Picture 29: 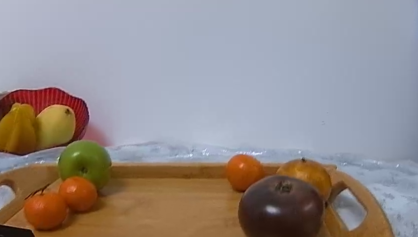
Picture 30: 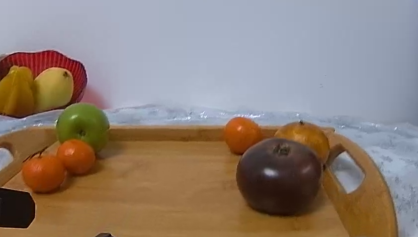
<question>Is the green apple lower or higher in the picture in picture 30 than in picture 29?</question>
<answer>higher</answer>
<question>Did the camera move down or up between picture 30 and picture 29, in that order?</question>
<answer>up</answer>
